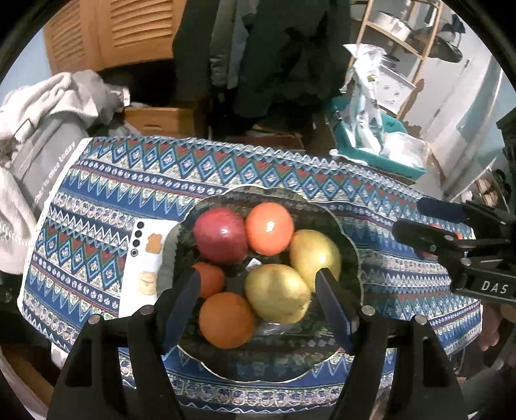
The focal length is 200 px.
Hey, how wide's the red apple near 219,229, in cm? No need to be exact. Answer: 6 cm
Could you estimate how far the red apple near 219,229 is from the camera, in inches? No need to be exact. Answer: 8 in
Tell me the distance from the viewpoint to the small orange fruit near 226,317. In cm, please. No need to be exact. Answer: 18 cm
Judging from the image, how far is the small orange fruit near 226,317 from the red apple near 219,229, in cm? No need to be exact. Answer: 9 cm
